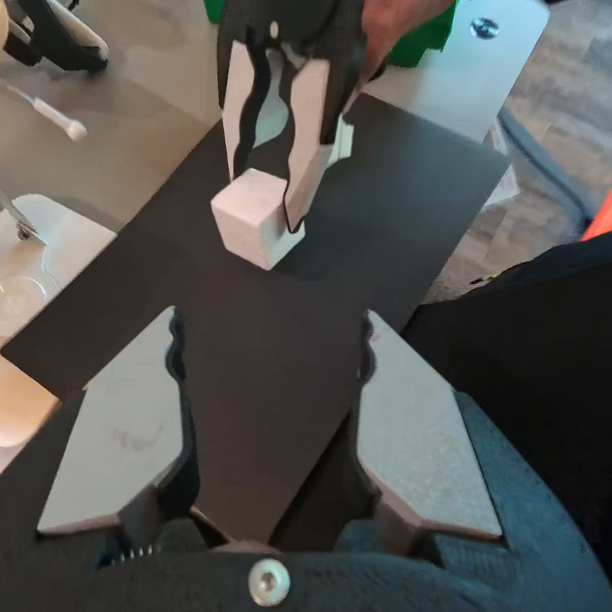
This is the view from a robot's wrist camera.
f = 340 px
the depth at point (427, 468)?
1. 4.8 centimetres
2. 7.0 centimetres
-> 2
the depth at point (360, 116)?
1. 40.7 centimetres
2. 168.2 centimetres
3. 104.8 centimetres
4. 65.3 centimetres
-> 1
the depth at point (319, 424)?
1. 123.8 centimetres
2. 29.1 centimetres
3. 60.0 centimetres
4. 14.1 centimetres
-> 2
the depth at point (386, 205)?
1. 66.8 centimetres
2. 11.1 centimetres
3. 36.8 centimetres
4. 20.2 centimetres
-> 3
the depth at point (162, 404)?
1. 30.1 centimetres
2. 8.0 centimetres
3. 15.6 centimetres
4. 4.2 centimetres
-> 2
the depth at point (301, 582)?
1. 9.4 centimetres
2. 4.6 centimetres
3. 3.2 centimetres
4. 6.6 centimetres
-> 2
Give me the depth of point (300, 94).
1. 22.1 centimetres
2. 56.3 centimetres
3. 35.3 centimetres
4. 89.9 centimetres
-> 1
